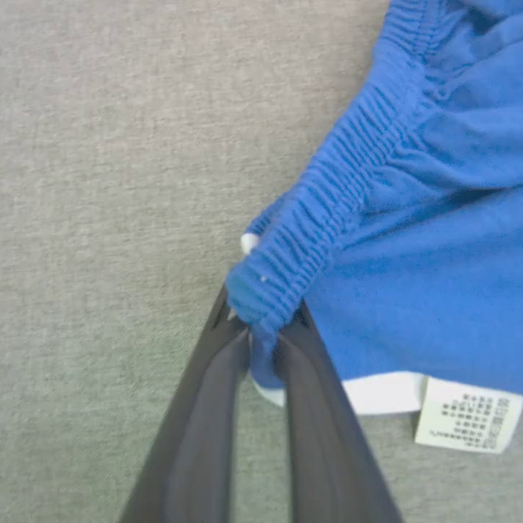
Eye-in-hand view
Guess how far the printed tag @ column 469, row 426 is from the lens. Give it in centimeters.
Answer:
It's 11 cm away.
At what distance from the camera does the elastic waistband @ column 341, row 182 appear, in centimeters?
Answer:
Depth: 11 cm.
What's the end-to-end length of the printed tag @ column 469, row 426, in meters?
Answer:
Estimated 0.03 m.
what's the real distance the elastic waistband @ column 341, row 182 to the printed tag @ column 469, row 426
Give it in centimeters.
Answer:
About 9 cm.
